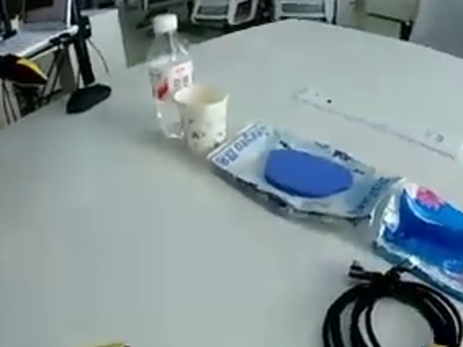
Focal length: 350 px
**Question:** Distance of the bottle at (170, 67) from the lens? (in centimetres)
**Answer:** about 41.6 cm

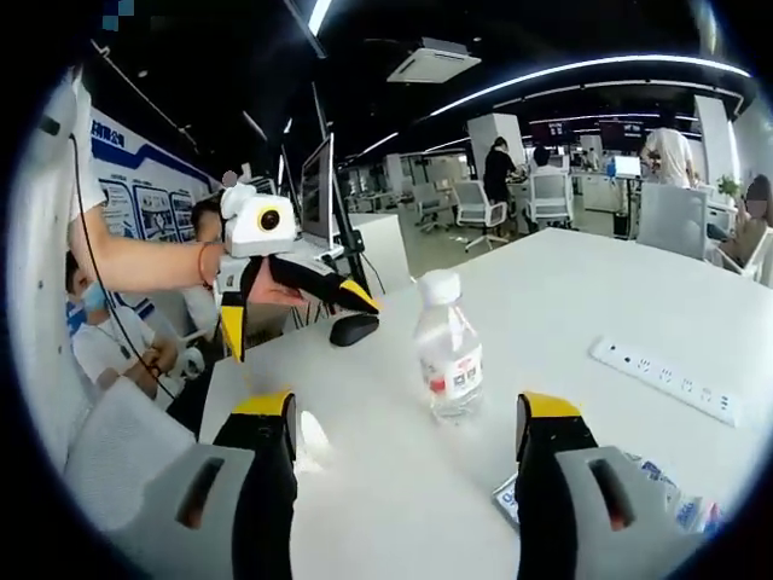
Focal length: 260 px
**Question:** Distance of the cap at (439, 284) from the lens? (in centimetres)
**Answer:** about 18.9 cm

